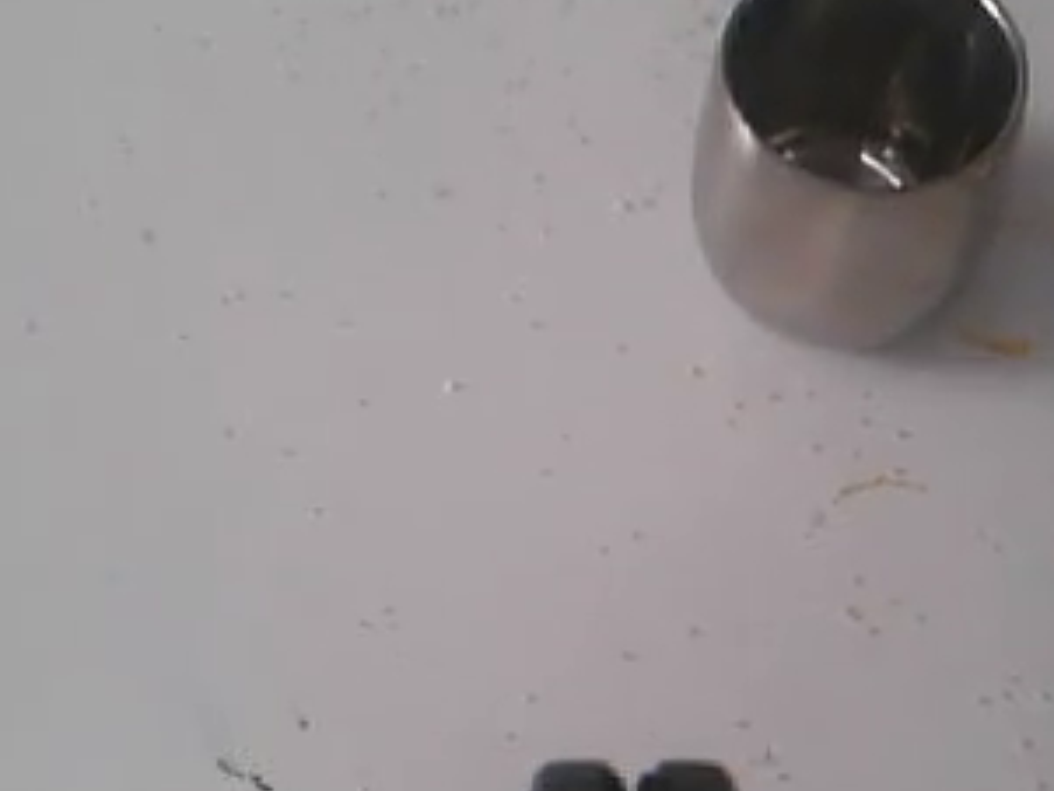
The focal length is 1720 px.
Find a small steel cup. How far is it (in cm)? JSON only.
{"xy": [870, 85], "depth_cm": 41.7}
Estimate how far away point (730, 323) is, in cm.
43.3
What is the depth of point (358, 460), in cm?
41.6
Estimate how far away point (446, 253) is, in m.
0.443
